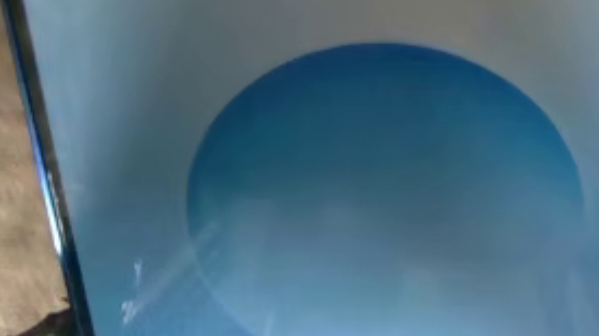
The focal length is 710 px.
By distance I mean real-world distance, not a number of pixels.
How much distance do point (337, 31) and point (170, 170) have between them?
24mm

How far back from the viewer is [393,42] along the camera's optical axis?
67mm

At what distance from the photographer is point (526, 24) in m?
0.064

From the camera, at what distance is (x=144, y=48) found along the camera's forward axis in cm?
7.1

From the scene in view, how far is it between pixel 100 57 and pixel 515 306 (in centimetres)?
5.2

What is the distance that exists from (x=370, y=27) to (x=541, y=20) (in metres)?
0.016

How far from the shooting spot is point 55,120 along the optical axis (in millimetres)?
77

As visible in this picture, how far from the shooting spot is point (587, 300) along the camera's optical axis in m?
0.078

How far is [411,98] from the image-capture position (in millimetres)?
69

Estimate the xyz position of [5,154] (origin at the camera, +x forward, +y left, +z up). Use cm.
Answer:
(9.4, 3.6, 0.2)

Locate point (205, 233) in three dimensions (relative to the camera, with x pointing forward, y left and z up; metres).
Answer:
(0.080, 0.010, -0.007)

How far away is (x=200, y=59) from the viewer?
0.071 metres

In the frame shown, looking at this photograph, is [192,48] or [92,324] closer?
[192,48]

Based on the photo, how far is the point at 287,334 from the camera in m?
0.086

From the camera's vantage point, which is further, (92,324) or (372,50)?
(92,324)

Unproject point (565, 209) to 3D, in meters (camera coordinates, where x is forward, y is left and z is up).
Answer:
(0.073, -0.028, -0.004)

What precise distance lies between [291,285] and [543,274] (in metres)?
0.028

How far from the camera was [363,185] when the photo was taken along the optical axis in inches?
2.94
